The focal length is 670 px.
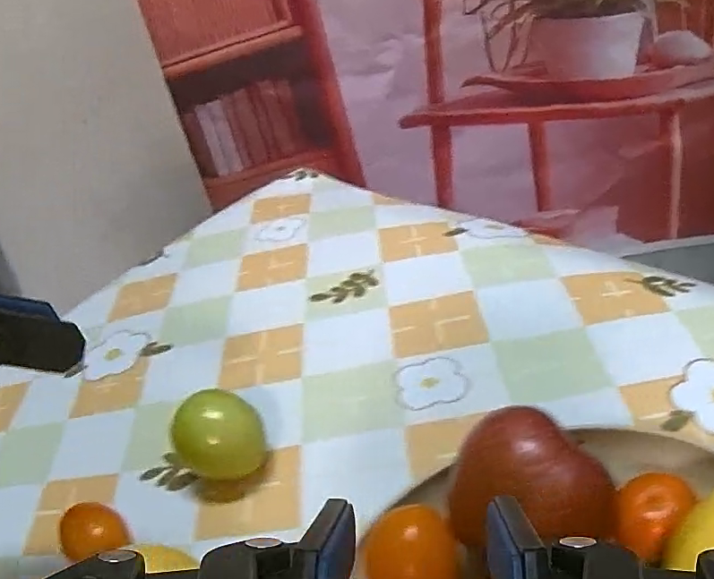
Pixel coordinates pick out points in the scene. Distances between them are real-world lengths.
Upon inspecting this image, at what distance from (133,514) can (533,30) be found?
687 millimetres

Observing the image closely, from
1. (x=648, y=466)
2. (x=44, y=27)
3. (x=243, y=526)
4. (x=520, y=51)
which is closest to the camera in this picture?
(x=648, y=466)

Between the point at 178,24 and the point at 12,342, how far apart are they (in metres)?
0.646

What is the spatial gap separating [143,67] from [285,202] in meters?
0.653

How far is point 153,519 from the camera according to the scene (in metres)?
0.319

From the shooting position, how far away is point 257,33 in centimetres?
75.6

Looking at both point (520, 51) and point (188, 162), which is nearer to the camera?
point (520, 51)

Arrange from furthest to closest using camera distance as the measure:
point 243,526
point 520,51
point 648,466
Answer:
point 520,51 → point 243,526 → point 648,466

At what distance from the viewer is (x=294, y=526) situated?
0.295 meters

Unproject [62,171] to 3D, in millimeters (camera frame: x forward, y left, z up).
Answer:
(1187, 567, 235)

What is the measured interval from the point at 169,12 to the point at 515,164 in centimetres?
47.8

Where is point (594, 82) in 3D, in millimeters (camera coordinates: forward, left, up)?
(778, -292, 266)

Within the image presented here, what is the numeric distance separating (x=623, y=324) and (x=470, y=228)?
16.7cm

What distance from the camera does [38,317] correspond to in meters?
0.215

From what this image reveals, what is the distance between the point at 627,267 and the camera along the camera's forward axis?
16.29 inches

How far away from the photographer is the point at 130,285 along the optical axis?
1.784ft

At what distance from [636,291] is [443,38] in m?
0.491

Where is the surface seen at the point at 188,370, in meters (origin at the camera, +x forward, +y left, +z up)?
(0.420, 0.109, -0.050)

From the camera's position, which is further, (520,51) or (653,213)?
(653,213)

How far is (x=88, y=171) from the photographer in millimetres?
1187

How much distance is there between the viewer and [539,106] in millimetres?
802

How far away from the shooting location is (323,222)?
1.807 feet

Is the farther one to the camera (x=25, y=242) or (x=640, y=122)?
(x=25, y=242)
